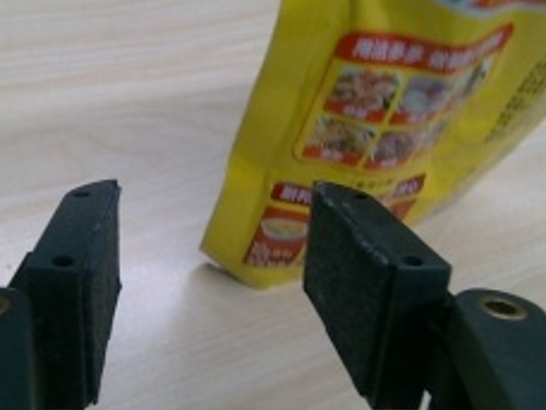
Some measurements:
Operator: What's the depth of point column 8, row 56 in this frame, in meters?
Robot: Approx. 0.214 m
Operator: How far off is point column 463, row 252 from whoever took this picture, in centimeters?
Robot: Approx. 22.1 cm
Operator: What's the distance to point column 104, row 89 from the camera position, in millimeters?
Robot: Approx. 218 mm
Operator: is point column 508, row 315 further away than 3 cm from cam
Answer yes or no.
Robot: Yes
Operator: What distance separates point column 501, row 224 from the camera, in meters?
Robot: Approx. 0.240 m
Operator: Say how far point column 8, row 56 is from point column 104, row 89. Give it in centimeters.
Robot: Approx. 4.6 cm
